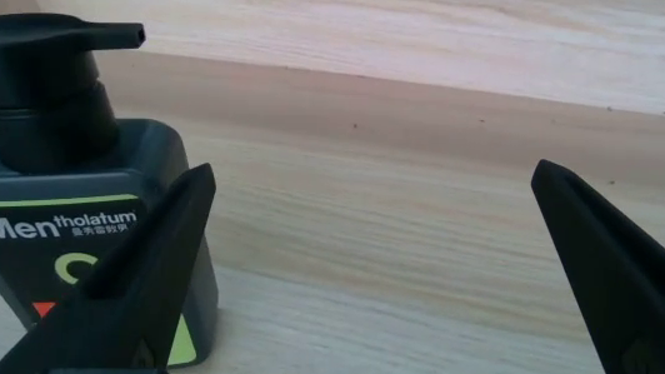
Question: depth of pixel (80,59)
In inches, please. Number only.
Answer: 4.9

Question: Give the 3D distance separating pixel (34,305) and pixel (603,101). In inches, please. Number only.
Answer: 17.7

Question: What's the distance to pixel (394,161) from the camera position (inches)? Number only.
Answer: 12.2

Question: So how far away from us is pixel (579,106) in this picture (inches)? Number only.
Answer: 15.1

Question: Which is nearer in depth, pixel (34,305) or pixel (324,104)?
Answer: pixel (34,305)

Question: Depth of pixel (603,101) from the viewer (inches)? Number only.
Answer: 14.9

